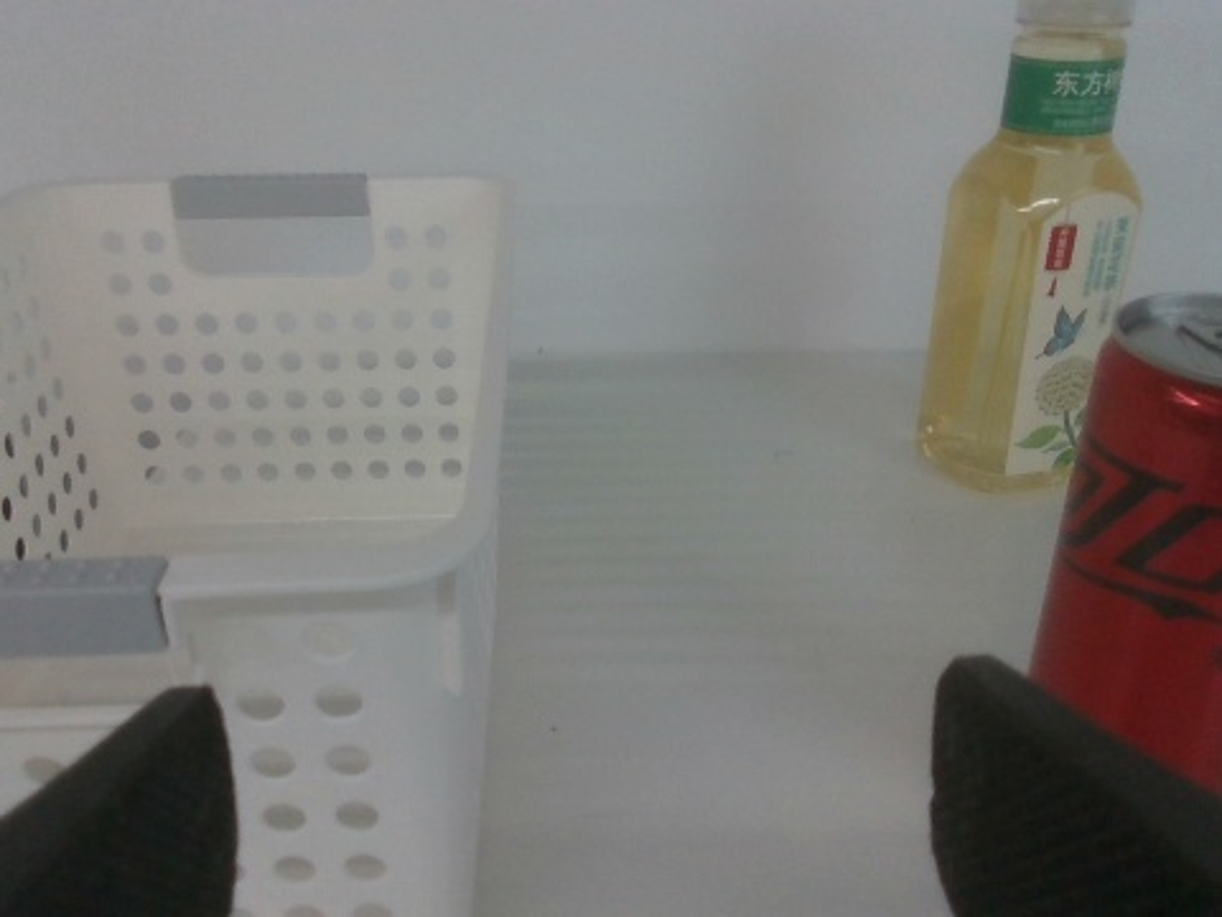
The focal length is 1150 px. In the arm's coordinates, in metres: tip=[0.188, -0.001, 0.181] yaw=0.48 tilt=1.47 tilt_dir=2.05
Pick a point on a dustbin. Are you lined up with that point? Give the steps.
Dustbin: pixel (342, 383)
Where the gripper would land if lowered straight down: below the picture
Gap right in the picture ~ -0.089 m
Gap up in the picture ~ 0.326 m
Picture right, in the arm's axes = (cos(yaw), sin(yaw)) = (cos(0.48), sin(0.48)) = (0.887, 0.462)
Picture up, in the arm's axes = (-sin(yaw), cos(yaw)) = (-0.462, 0.887)
Move = gap right * picture right + gap up * picture up = -0.089 * (0.887, 0.462) + 0.326 * (-0.462, 0.887) = (-0.230, 0.248) m
New position = tip + move = (0.188, -0.001) + (-0.230, 0.248) = (-0.042, 0.247) m
Length of the move = sqrt((-0.230)**2 + 0.248**2) = 0.338 m
Lined up (within 0.02 m)? 0.338 >= 0.02, so no
